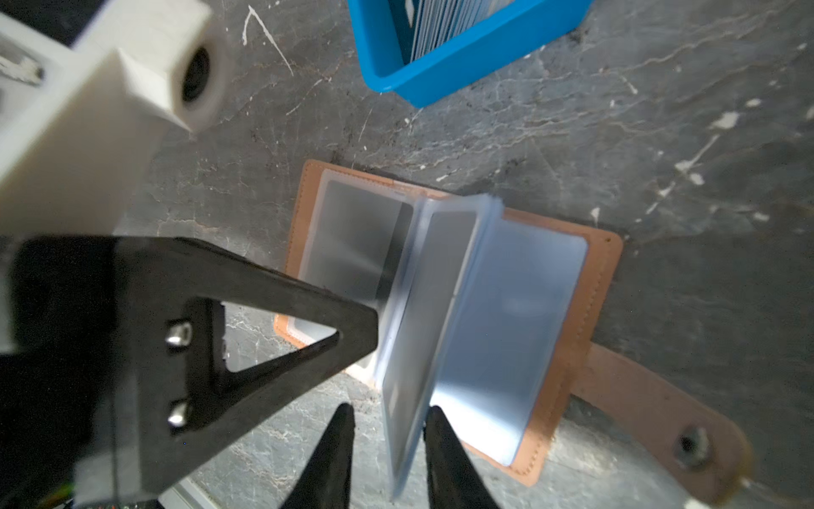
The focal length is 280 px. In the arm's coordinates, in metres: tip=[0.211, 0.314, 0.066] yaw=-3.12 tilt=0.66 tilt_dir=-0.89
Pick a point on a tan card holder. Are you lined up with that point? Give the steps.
Tan card holder: pixel (568, 352)
Going straight down, the gripper lands at: (402, 400)
Error right in the image ≈ 0.057 m
Error up in the image ≈ 0.014 m
Image right, in the arm's axes = (cos(yaw), sin(yaw)) = (cos(-3.12), sin(-3.12)) = (-1.000, -0.022)
Image up, in the arm's axes = (-sin(yaw), cos(yaw)) = (0.022, -1.000)
Move = error right × image right + error up × image up = 0.057 × (-1.000, -0.022) + 0.014 × (0.022, -1.000) = (-0.057, -0.015) m
Goal = tip + move = (0.211, 0.314) + (-0.057, -0.015) = (0.154, 0.299) m
Length of the move = √((-0.057)² + (-0.015)²) = 0.059 m
Lined up (within 0.02 m)? 0.059 ≥ 0.02, so no
